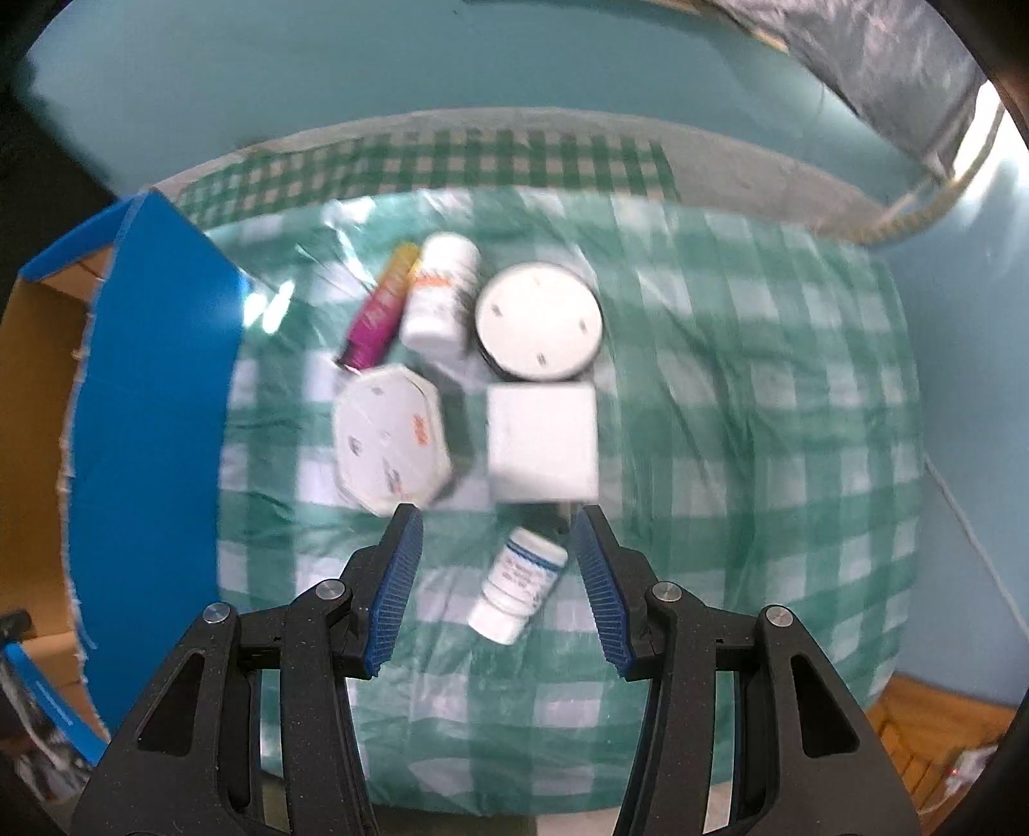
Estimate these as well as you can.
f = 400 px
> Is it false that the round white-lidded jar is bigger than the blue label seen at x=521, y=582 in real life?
No
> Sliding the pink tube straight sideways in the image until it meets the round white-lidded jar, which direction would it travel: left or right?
Right
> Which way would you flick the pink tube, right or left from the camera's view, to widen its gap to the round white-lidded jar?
Left
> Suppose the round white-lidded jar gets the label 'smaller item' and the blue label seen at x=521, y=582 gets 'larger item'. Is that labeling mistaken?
Yes
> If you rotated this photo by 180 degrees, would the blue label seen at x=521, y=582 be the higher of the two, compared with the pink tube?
Yes
